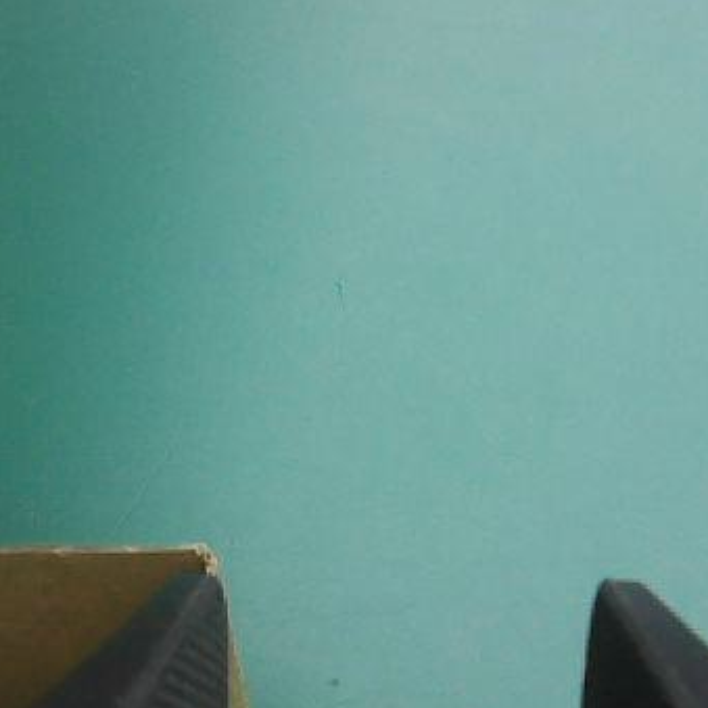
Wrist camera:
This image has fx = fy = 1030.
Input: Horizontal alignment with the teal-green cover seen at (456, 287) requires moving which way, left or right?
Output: right
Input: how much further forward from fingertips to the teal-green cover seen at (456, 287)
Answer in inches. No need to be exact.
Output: 14 inches
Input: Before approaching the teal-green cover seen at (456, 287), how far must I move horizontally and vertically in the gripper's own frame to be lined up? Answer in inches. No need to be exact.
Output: right 1 inch; down 2 inches
